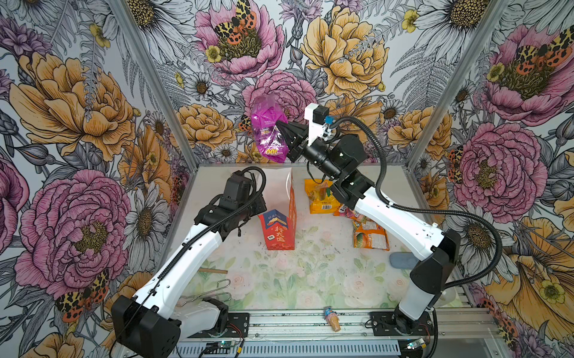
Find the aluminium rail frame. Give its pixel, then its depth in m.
(343, 333), 0.748 m
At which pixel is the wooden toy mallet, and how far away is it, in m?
(201, 269), 0.874 m
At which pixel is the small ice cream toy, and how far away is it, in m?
(332, 318), 0.744 m
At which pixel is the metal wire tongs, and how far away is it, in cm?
(201, 295), 81.4 cm
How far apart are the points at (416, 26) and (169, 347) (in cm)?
114.3
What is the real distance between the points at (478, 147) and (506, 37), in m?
0.347
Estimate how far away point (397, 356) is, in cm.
70.8
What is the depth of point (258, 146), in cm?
59.7
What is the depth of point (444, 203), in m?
1.014
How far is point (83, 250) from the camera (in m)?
0.613
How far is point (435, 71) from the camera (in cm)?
90.6
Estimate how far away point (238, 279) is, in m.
0.852
